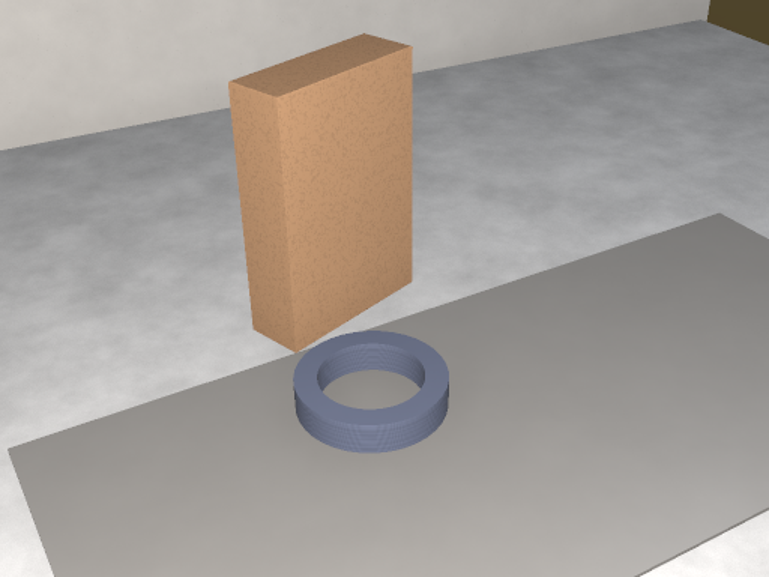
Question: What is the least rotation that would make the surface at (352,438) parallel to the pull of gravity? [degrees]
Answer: 0 deg

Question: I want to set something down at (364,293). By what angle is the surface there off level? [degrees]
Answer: 90 deg

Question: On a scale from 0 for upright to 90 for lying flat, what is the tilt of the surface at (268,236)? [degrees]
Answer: 0 deg

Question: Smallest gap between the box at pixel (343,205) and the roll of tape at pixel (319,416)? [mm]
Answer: 32 millimetres

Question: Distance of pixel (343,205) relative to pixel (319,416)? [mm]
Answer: 170 millimetres

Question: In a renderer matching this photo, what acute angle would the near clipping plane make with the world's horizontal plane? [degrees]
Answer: 58 deg

